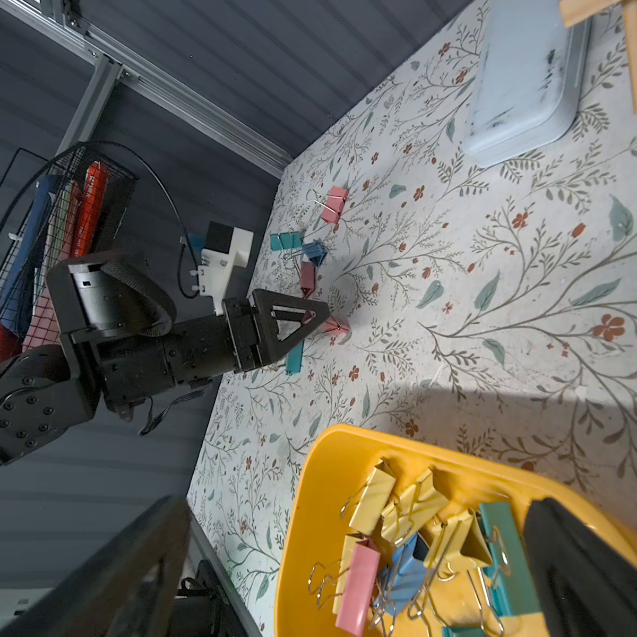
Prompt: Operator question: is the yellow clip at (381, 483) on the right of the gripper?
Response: yes

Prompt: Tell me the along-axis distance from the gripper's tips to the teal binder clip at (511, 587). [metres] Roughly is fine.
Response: I'd say 0.05 metres.

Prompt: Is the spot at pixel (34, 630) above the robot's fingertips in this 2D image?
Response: No.

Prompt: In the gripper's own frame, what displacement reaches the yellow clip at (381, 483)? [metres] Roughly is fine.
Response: The TCP reaches the yellow clip at (381, 483) after a tool-frame translation of 0.02 metres to the right, 0.16 metres down and 0.14 metres forward.

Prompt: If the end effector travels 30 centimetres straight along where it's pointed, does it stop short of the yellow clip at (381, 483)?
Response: no

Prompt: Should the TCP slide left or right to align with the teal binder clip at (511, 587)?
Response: For the teal binder clip at (511, 587), it's right.

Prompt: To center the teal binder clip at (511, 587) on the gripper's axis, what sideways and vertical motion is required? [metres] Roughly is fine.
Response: Move 0.08 metres to the right and 0.12 metres down.

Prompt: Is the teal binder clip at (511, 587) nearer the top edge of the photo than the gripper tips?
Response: No.

